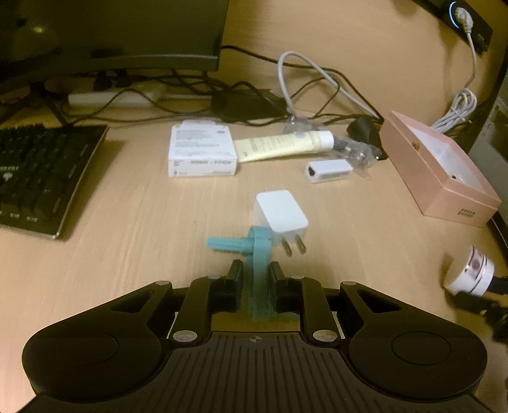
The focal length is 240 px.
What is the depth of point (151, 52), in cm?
19.9
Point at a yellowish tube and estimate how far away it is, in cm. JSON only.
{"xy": [283, 145], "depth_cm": 26.9}
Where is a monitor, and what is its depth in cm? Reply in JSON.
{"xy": [127, 32], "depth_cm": 17.7}
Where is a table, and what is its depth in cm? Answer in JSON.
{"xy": [143, 222], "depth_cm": 18.3}
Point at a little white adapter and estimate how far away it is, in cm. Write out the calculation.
Location: (329, 170)
Opposite edges: (327, 159), (330, 180)
Size in pixels = √((330 − 327)² + (180 − 159)²) = 21 px
Actual size ≈ 2.4 cm
Depth = focal length × actual size ÷ size in pixels = 240 × 2.4 ÷ 21 = 27.4 cm
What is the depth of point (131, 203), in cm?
19.4
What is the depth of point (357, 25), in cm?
28.0
